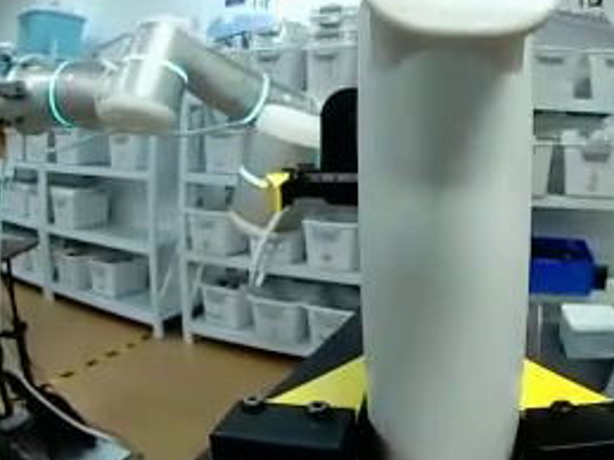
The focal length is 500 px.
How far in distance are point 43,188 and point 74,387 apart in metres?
1.65

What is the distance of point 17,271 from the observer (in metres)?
3.61

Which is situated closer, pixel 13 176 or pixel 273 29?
pixel 273 29

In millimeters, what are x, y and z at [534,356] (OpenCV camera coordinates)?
(387, 233, 798)

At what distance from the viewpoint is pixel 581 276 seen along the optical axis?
72.75 inches

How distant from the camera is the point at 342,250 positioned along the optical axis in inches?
92.65

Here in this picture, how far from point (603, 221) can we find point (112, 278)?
9.738ft

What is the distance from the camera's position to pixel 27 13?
10.026ft

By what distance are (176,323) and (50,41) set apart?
2.20 metres

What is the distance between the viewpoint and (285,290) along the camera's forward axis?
2746 millimetres

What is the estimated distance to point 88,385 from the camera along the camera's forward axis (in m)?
2.23

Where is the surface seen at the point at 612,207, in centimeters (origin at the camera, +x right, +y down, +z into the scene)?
(125.8, -7.5, 179.9)

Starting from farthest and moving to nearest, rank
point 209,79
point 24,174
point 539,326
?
point 24,174, point 539,326, point 209,79

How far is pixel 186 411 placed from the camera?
2089 mm

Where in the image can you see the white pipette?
(449, 240)

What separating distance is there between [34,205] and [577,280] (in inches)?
141.52

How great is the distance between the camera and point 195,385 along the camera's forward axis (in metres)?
2.33

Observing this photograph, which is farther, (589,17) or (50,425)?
(589,17)
